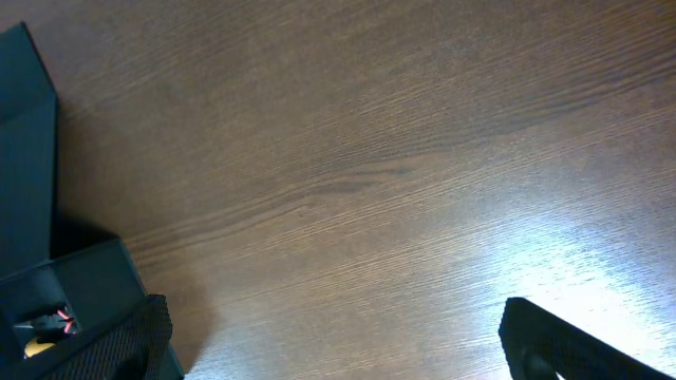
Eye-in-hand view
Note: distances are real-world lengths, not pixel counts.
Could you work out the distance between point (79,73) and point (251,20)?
196 millimeters

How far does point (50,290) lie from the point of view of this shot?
403 millimeters

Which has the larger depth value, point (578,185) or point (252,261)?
point (252,261)

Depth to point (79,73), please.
356 millimeters

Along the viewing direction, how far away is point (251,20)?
322 millimeters

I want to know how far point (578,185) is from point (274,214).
285 millimeters

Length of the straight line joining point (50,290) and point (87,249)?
126 millimeters

